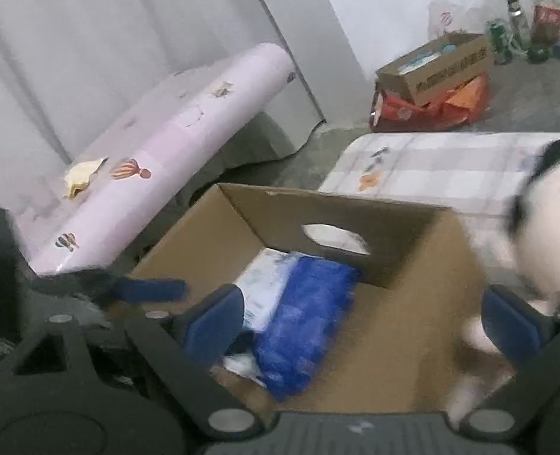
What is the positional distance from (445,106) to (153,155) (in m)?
0.928

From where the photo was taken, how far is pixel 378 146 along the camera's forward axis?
582 millimetres

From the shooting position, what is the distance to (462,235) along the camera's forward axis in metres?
0.252

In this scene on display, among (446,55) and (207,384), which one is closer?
(207,384)

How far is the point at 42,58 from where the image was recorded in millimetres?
1180

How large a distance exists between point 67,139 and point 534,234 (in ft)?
4.542

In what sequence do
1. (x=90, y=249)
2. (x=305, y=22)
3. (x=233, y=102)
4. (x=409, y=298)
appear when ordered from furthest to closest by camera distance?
(x=305, y=22)
(x=233, y=102)
(x=90, y=249)
(x=409, y=298)

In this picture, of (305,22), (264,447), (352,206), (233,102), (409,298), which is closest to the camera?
(264,447)

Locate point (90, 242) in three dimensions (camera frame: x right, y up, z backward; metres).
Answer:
(-0.399, -0.035, -0.849)

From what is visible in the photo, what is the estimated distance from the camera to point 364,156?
0.581 metres

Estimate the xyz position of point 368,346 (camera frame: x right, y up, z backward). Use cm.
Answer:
(4.5, -6.3, -22.0)

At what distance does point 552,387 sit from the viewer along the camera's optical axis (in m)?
0.058

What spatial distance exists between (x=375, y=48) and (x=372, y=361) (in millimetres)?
1436

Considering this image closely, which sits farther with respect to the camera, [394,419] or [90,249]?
[90,249]

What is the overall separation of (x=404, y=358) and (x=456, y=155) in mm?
319

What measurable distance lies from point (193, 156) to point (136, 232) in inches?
8.72

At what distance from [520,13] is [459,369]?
5.283 ft

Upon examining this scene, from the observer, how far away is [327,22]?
134.6 cm

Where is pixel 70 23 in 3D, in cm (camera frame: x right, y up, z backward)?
(-72.8, 64.4, -120.8)

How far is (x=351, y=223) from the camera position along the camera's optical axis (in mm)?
336

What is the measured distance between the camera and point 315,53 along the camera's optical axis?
147.5 centimetres

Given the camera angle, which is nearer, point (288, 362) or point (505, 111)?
point (288, 362)

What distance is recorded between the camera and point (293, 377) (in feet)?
1.135
